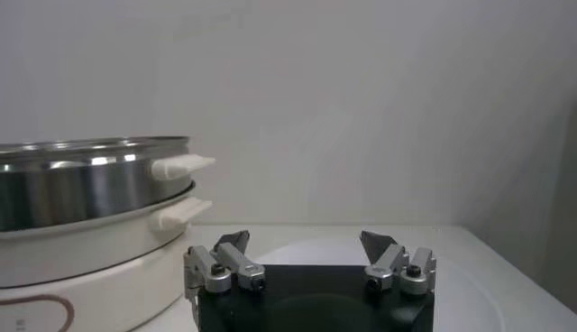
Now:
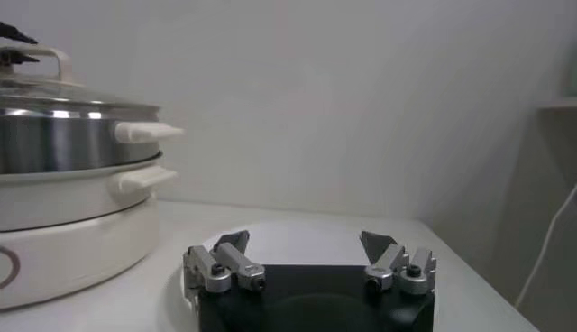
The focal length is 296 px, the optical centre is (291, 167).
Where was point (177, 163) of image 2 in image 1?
[206, 185]
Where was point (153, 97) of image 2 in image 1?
[179, 122]
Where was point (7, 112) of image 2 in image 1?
[51, 165]
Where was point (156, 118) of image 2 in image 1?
[187, 150]
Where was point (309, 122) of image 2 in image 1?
[336, 133]
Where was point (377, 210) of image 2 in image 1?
[414, 218]
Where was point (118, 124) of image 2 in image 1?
[154, 163]
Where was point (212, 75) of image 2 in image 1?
[234, 95]
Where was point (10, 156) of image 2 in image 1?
[56, 208]
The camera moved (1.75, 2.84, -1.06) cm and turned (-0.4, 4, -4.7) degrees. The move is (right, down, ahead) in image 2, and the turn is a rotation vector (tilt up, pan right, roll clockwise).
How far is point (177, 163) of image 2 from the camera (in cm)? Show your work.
Same point in image 1: (206, 185)
Lens distortion: small
Without the rotation = (206, 185) rotated by (0.4, -4, 4.7) degrees = (182, 175)
Shift in y = 175 - 163 = 12 px
Pixels from centre = 175 - 167 = 8 px
Depth = (focal length * move down - pixels from centre * move ahead) / shift = (296 * 2.84 - 8 * (-1.06)) / 12 = (840.64 - (-8.48)) / 12 = 849.12 / 12 = 70.8 cm
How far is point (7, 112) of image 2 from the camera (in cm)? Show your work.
Same point in image 1: (51, 165)
Lens distortion: small
Without the rotation = (51, 165) rotated by (0.4, -4, 4.7) degrees = (16, 141)
Shift in y = 141 - 112 = 29 px
Pixels from centre = 141 - 167 = -26 px
Depth = (focal length * move down - pixels from centre * move ahead) / shift = (296 * 2.84 - (-26) * (-1.06)) / 29 = (840.64 - 27.56) / 29 = 813.08 / 29 = 28.0 cm
